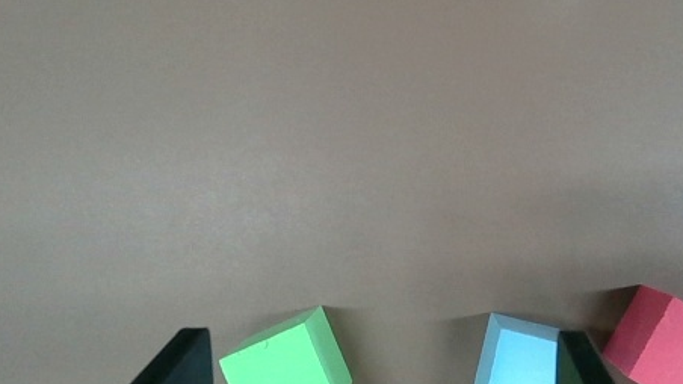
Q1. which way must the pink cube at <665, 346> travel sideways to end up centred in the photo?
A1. Left

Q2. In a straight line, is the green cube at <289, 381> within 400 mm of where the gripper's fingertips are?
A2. Yes

